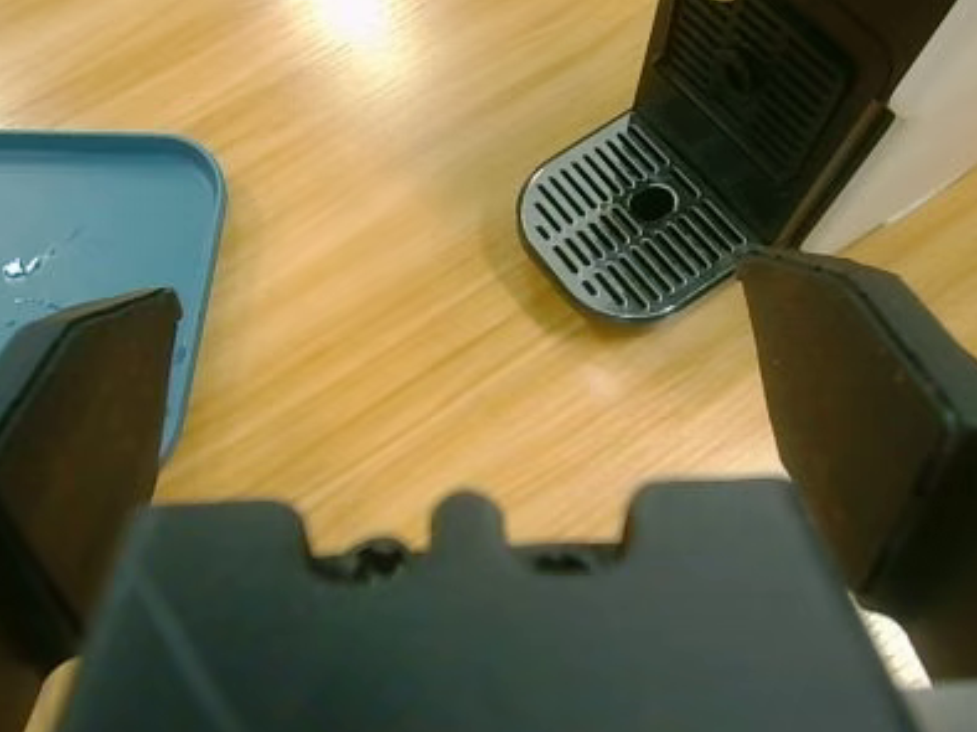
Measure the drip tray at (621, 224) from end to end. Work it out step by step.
Physical span ≈ 8.0 cm
Edges: (559, 157), (691, 298)
Span in pixels = √((691 - 559)² + (298 - 157)²) = 193 px
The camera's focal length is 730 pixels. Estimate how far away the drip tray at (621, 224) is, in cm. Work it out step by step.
Distance from the camera = focal length · physical span / span in pixels = 730 · 8.0 / 193 = 30.3 cm
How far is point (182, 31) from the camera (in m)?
0.377
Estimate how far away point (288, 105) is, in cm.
35.6
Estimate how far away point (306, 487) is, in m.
0.286
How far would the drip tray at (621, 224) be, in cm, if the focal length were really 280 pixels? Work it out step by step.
Distance from the camera = focal length · physical span / span in pixels = 280 · 8.0 / 193 = 11.6 cm
